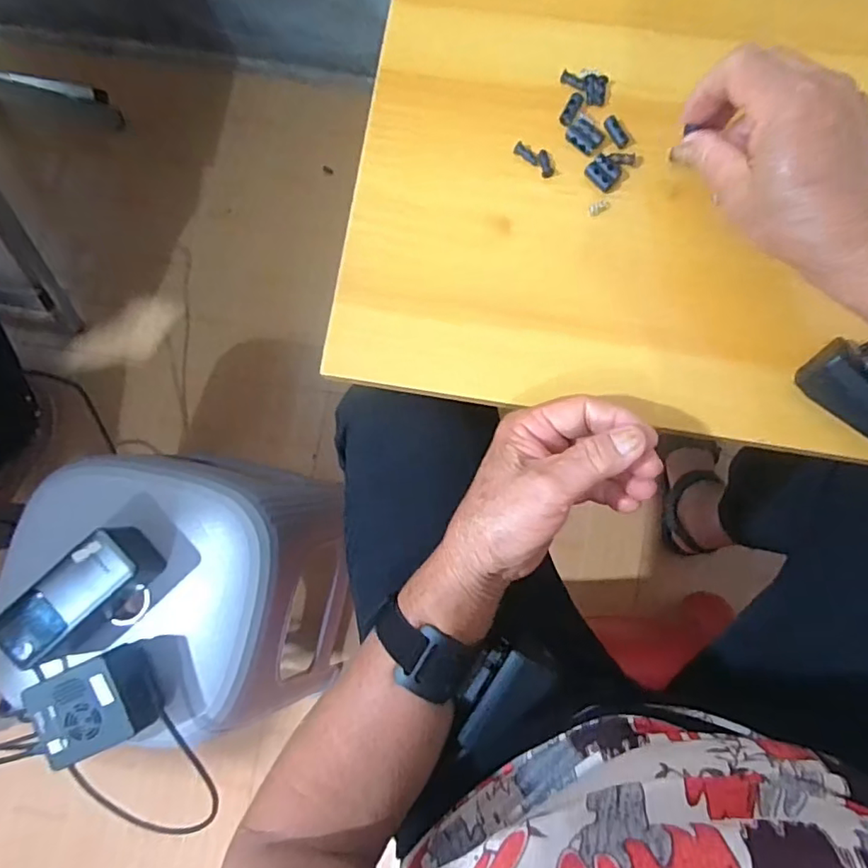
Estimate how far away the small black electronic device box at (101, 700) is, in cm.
47.7
